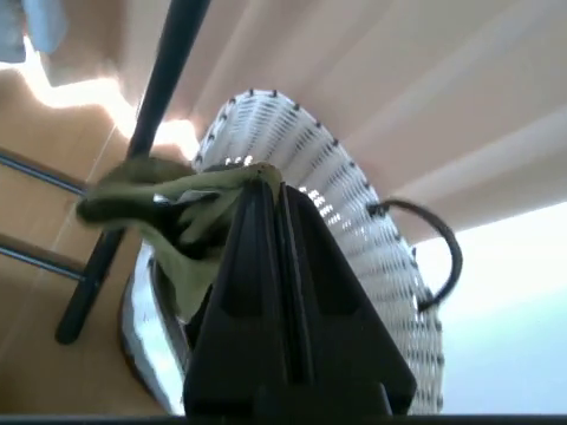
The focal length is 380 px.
The distance separating the surface at (385,256) and the surface at (72,169) is roughly 58.8 cm.
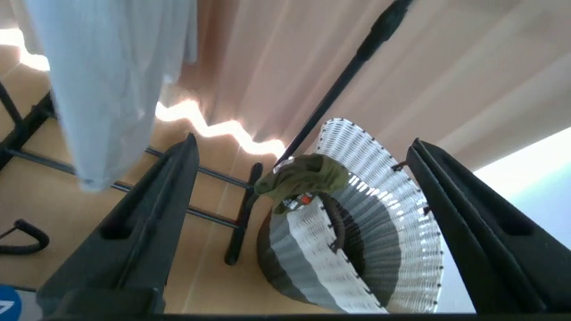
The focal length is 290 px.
The distance separating the surface at (427,221) and the surface at (296,14) is roughly 64.2 cm.
